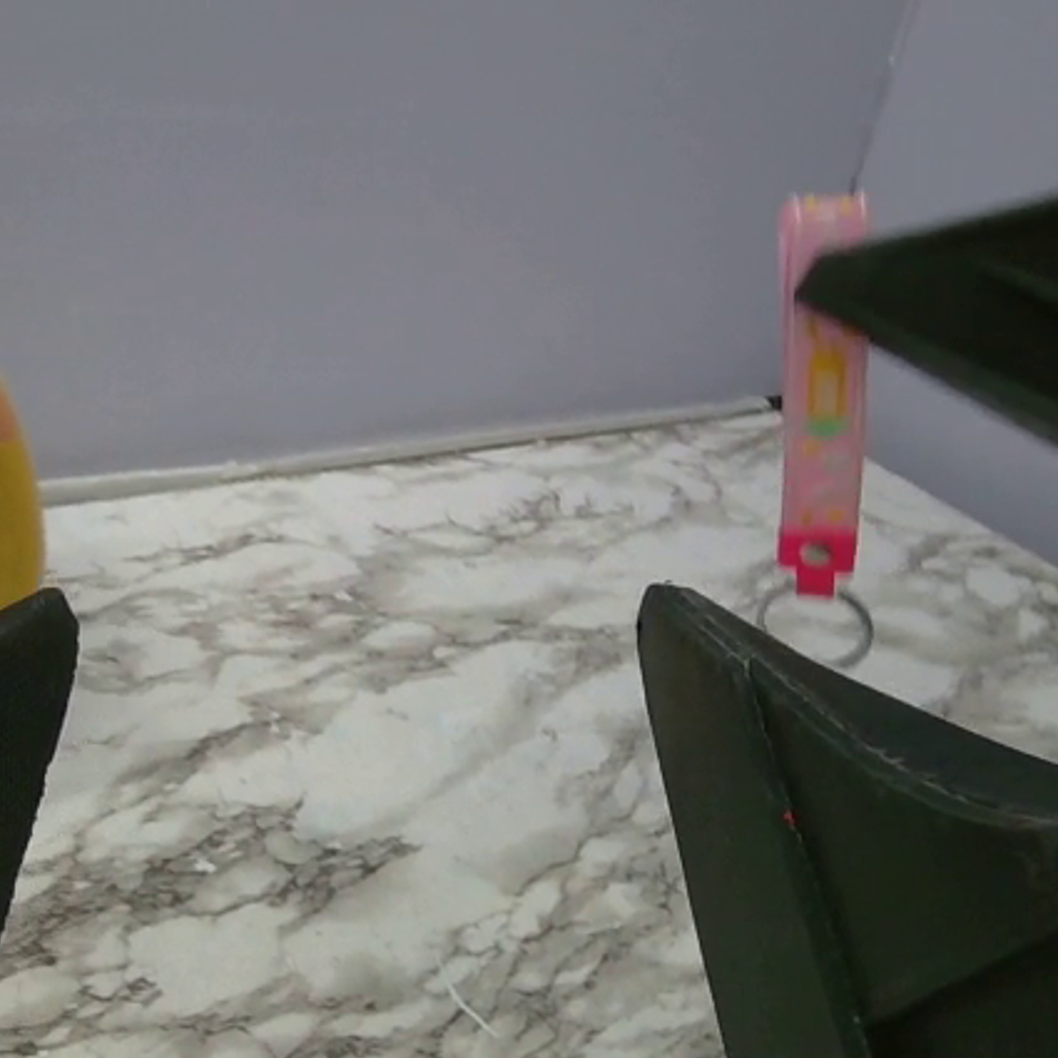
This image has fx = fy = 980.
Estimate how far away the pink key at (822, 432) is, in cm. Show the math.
Physical size: about 10.1 cm
Endpoints: (821, 596), (824, 197)
Size in the image = sqrt((824 - 821)^2 + (596 - 197)^2) = 399 px
Distance from the camera = focal length * physical size / size in the image = 980 * 10.1 / 399 = 24.8 cm
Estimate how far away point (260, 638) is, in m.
0.537
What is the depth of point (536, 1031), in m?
0.357
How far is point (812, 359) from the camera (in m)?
0.231
